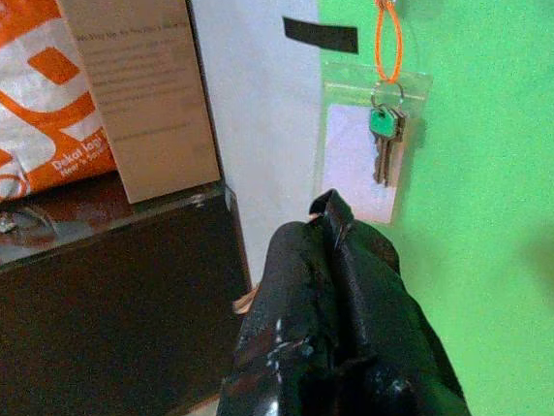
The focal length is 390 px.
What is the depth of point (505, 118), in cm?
18.6
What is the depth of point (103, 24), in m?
0.520
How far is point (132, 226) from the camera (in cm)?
60.1
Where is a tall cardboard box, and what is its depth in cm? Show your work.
Pixel: (138, 85)
Endpoints: (91, 91), (198, 62)
Size in pixels = √((198 − 91)² + (91 − 62)²) = 111 px
True size ≈ 15.8 cm
Depth = focal length × true size / size in pixels = 390 × 15.8 / 111 = 55.5 cm
